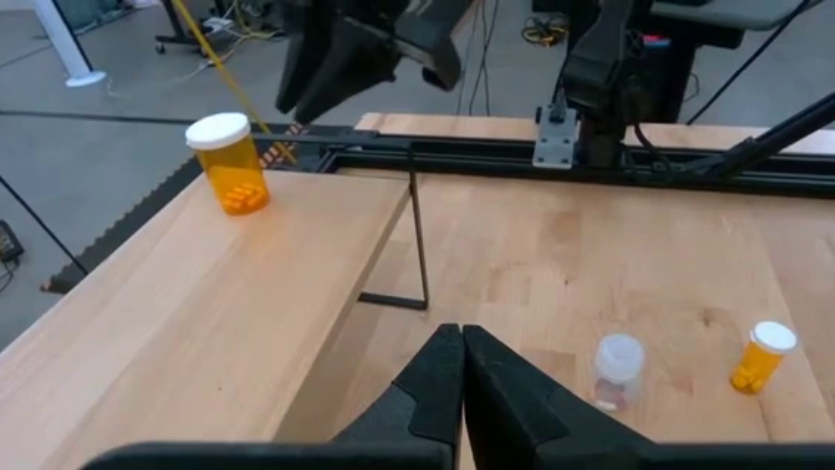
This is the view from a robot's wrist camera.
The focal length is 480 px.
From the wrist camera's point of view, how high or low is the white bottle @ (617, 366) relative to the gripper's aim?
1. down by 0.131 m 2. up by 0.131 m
1. down by 0.131 m
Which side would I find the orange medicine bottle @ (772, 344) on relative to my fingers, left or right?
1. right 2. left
1. right
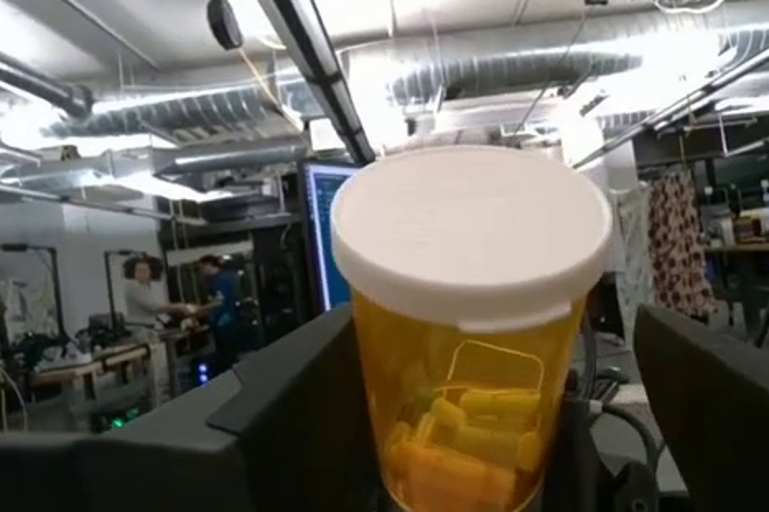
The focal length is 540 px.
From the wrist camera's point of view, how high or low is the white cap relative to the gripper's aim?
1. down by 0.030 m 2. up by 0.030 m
2. up by 0.030 m
